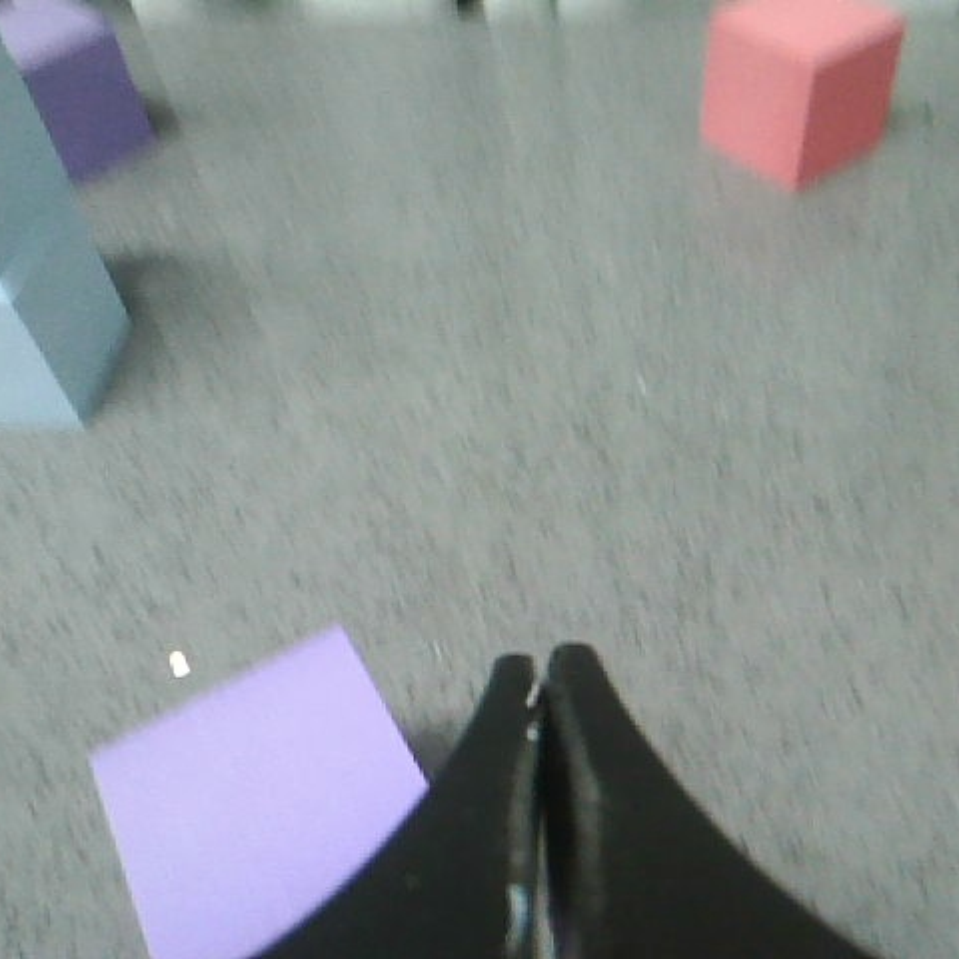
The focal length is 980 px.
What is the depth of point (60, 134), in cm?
46.3
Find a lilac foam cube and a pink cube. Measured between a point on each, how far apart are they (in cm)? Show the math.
Lilac foam cube: at (254, 798), depth ≈ 21.0 cm
Pink cube: at (800, 70), depth ≈ 41.9 cm
Gap in the image plane ≈ 29.0 cm
Depth gap = 41.9 - 21.0 = 20.9 cm
Distance = √(gap in the image plane² + depth gap²) = √(29.0² + 20.9²) = 35.7 cm
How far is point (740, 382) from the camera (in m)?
0.375
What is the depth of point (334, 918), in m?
0.066
